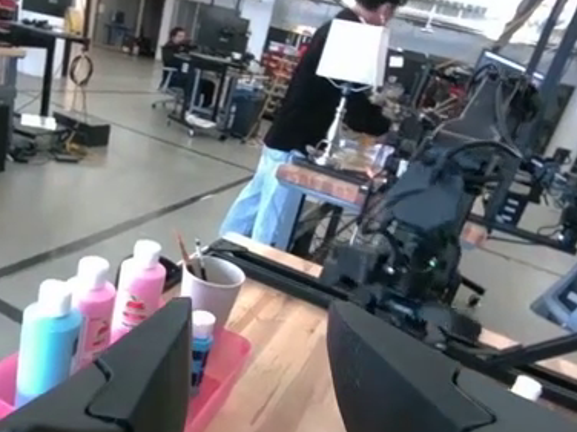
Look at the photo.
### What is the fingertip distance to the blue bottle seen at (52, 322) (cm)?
roughly 34.6 cm

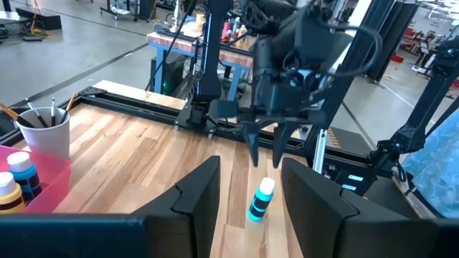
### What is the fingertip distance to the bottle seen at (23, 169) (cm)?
roughly 43.6 cm

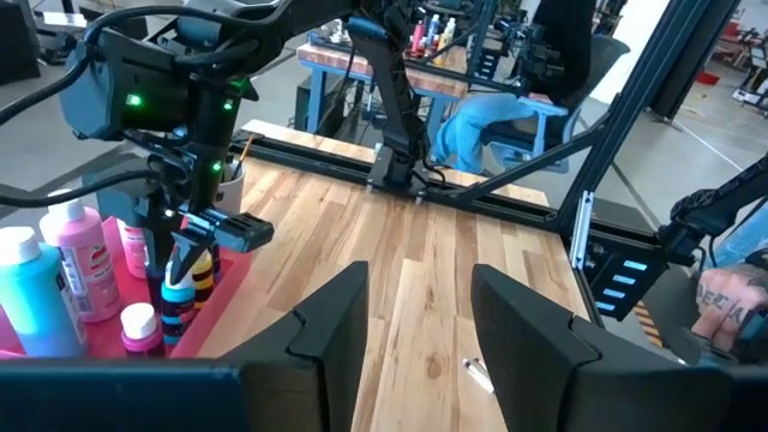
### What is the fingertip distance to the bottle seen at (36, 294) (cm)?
roughly 40.3 cm

